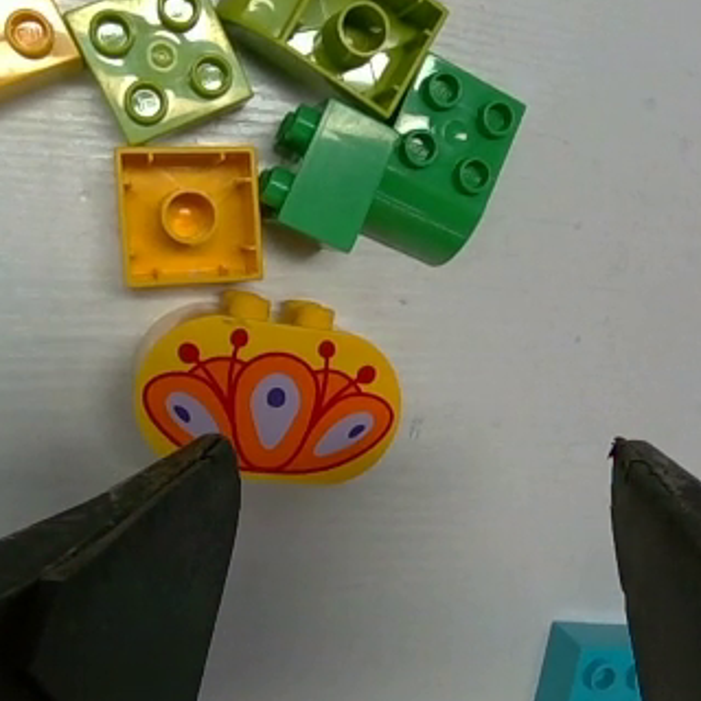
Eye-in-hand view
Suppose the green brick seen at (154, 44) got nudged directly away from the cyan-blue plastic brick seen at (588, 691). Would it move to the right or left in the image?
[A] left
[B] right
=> A
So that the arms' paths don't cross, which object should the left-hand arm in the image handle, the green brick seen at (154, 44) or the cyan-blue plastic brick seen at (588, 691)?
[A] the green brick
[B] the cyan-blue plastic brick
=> A
